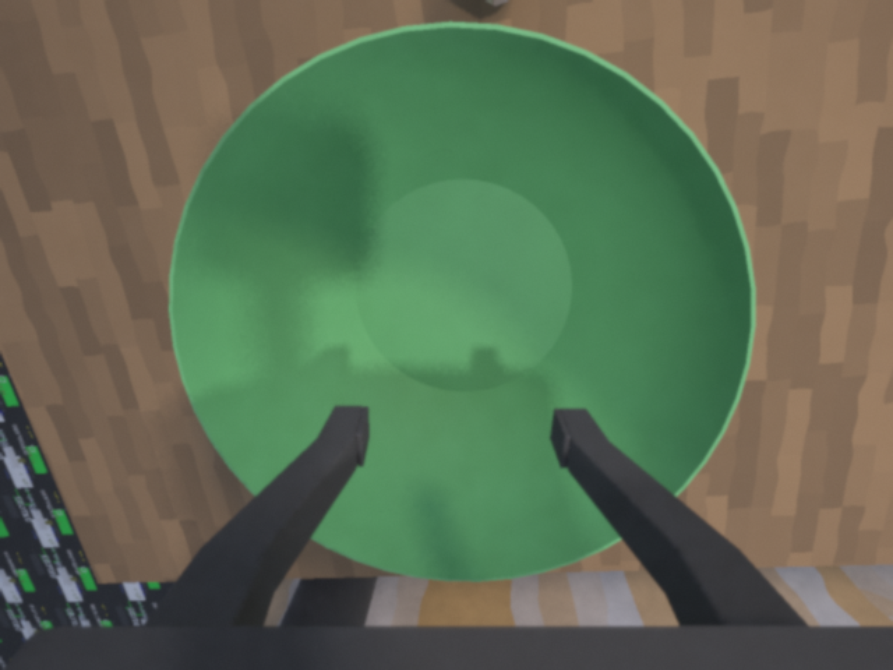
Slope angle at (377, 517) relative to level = 82 degrees
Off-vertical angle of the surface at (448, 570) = 1 degree
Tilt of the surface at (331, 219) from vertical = 40 degrees
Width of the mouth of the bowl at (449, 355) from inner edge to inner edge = 24.9 cm
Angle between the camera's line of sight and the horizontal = 71 degrees
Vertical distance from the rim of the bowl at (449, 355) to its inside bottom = 11.4 cm
